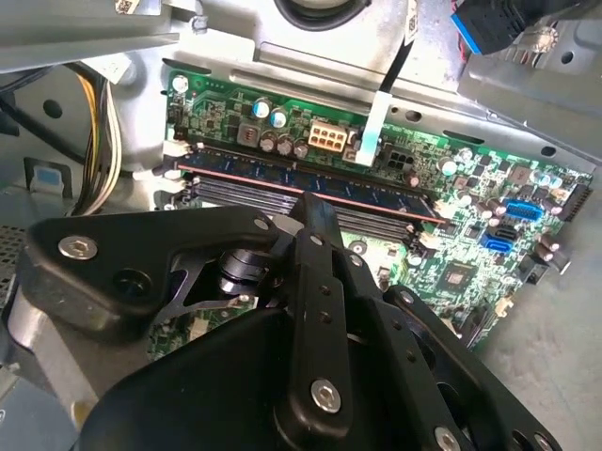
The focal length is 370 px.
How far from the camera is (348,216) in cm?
21.7

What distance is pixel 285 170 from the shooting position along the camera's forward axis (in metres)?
0.192

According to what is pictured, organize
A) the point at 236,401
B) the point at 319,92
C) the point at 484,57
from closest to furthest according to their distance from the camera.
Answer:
the point at 236,401 < the point at 484,57 < the point at 319,92

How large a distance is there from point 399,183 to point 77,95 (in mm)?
184

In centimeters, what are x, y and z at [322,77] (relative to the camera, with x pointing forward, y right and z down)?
(19.7, 1.2, -7.8)

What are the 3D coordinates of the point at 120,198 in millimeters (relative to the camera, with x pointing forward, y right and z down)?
(230, -111, -16)

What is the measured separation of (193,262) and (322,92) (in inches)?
5.52

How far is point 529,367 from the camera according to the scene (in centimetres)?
23.7

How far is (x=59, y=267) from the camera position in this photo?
64 millimetres

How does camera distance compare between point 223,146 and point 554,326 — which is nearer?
point 223,146

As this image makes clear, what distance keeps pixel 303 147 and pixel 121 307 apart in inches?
5.60

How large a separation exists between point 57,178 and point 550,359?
31.8cm

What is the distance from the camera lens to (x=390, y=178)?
0.697 ft

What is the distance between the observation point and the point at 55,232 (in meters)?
0.070

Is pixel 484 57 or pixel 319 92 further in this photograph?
pixel 319 92

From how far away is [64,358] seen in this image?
0.063 meters

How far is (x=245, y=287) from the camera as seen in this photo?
0.108 m

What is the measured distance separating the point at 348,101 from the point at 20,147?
191 mm

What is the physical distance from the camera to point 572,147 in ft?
0.385

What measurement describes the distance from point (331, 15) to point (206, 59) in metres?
0.067

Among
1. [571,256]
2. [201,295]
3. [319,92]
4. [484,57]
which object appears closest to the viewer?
[201,295]

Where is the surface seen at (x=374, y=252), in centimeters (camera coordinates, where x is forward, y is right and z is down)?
(23.8, 4.8, 1.8)

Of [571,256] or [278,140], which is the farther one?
[571,256]
